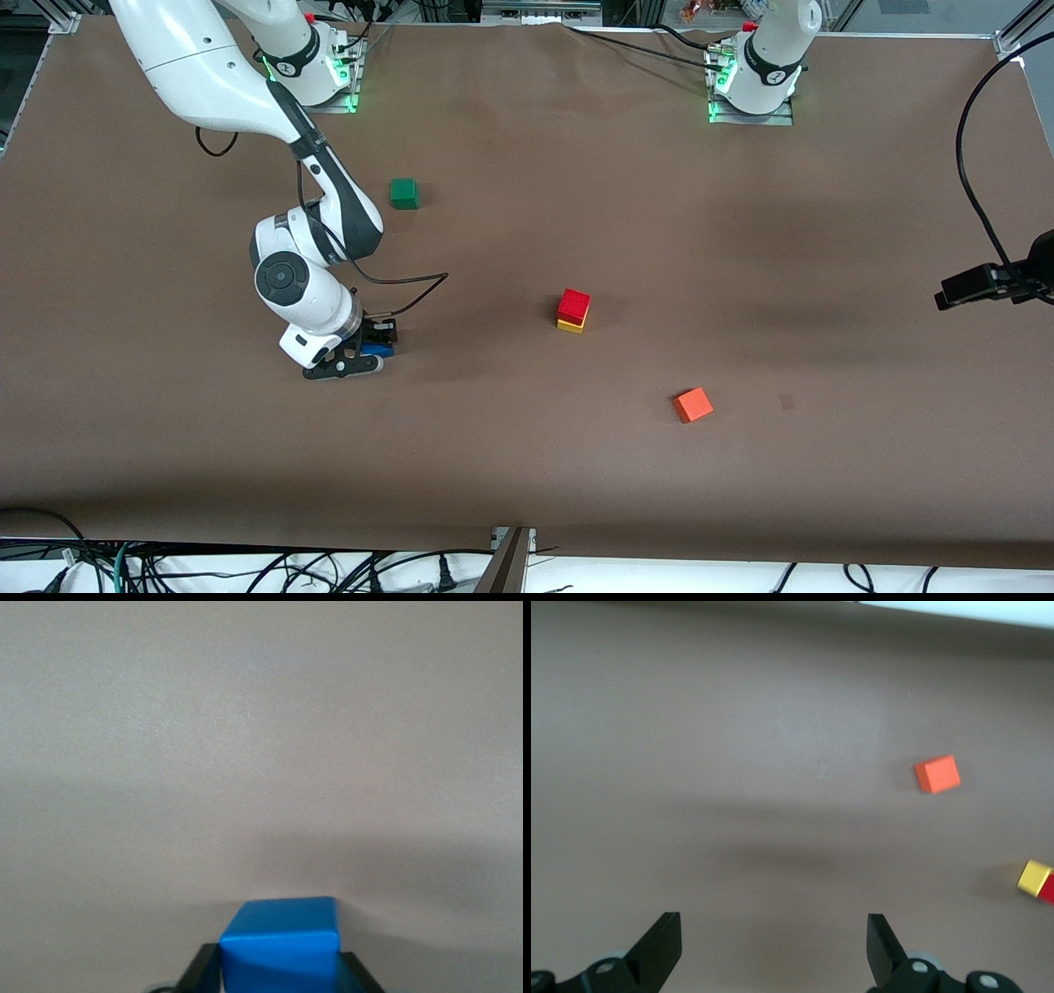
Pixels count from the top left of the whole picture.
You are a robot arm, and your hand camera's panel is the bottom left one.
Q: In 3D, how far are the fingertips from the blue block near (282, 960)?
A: The separation between the fingertips and the blue block near (282, 960) measures 2 cm.
